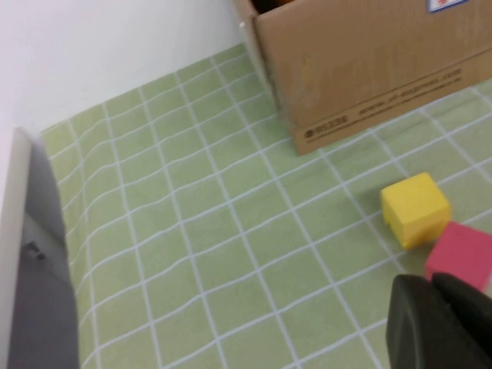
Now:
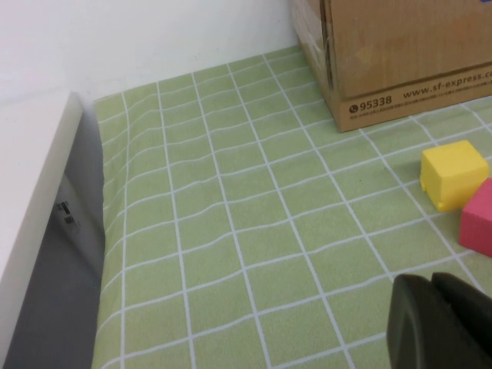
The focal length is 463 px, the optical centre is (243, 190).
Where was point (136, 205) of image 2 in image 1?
[101, 266]
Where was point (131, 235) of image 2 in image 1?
[100, 305]
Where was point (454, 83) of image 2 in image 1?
[410, 91]
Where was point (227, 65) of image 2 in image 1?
[176, 74]
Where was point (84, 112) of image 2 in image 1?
[33, 144]
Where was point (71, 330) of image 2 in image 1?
[71, 343]
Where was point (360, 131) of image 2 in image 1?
[319, 151]
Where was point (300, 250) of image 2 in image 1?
[271, 310]
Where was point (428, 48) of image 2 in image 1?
[378, 67]
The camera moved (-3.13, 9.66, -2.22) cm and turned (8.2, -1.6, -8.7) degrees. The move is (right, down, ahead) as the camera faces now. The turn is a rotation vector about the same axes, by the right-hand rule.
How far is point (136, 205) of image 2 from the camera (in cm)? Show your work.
Same point in image 1: (101, 266)
Lens distortion: small
With the camera's turn undone = (101, 266) rotated by (-8.2, 1.6, 8.7) degrees = (96, 313)
Shift in y = 313 - 205 = 108 px
Pixels from centre = 313 - 190 = 123 px
Depth = (focal length * move down - pixels from centre * move ahead) / shift = (463 * 9.66 - 123 * (-2.22)) / 108 = (4472.58 - (-273.06)) / 108 = 4745.64 / 108 = 43.9 cm
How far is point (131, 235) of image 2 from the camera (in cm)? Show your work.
Same point in image 1: (100, 305)
Lens distortion: small
With the camera's turn undone = (100, 305) rotated by (-8.2, 1.6, 8.7) degrees = (87, 353)
Shift in y = 353 - 235 = 118 px
Pixels from centre = 353 - 190 = 163 px
Depth = (focal length * move down - pixels from centre * move ahead) / shift = (463 * 9.66 - 163 * (-2.22)) / 118 = (4472.58 - (-361.86)) / 118 = 4834.44 / 118 = 41.0 cm
